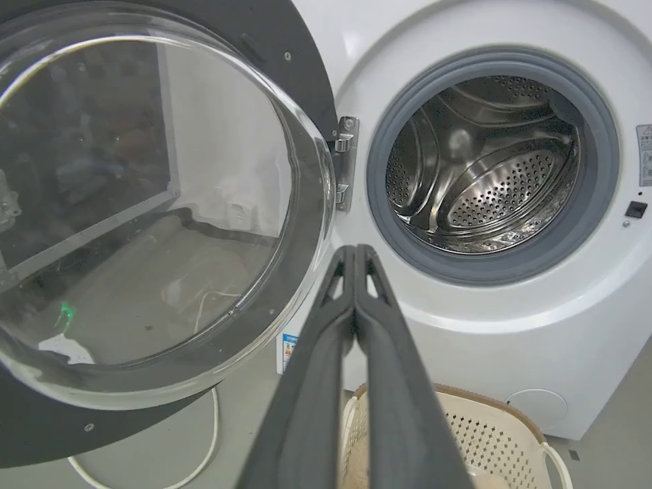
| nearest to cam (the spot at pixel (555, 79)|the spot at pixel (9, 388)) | spot at pixel (9, 388) |
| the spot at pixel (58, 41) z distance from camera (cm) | 22.7 |
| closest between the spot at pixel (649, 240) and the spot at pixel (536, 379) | spot at pixel (649, 240) |
